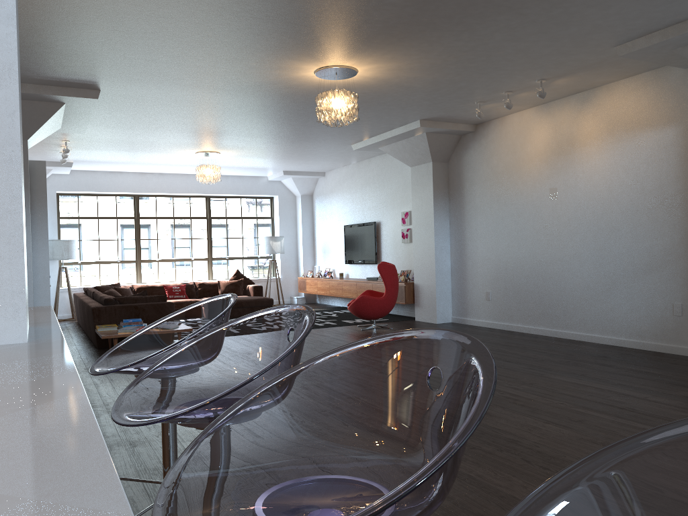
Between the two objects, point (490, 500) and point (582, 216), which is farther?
point (582, 216)

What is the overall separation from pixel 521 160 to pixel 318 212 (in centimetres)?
652

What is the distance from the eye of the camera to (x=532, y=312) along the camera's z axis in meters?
7.95

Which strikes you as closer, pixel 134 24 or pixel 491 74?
pixel 134 24

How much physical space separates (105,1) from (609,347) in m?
6.00

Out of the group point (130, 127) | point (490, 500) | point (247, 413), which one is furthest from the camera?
point (130, 127)

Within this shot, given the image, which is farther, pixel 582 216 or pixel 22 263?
pixel 582 216

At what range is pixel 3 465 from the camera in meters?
0.85

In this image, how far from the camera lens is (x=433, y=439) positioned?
36.9 inches

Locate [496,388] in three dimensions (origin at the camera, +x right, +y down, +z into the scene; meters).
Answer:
(1.26, 1.07, 4.89)

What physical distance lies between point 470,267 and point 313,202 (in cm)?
585

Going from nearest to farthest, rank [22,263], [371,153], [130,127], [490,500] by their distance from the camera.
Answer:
[22,263], [490,500], [130,127], [371,153]

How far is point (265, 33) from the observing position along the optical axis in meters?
4.95

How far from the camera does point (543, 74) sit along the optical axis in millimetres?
6342

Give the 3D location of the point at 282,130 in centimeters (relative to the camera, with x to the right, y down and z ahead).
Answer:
(-91, -188, 881)

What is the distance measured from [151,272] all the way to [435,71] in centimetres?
891

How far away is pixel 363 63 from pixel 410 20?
1096 mm

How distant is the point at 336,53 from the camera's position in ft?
18.0

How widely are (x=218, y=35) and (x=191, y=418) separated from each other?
438cm

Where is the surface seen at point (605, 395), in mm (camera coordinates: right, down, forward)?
(2000, 1053, 4565)

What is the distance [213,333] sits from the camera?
1678mm

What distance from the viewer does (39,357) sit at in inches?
70.9

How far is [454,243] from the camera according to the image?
9.38m
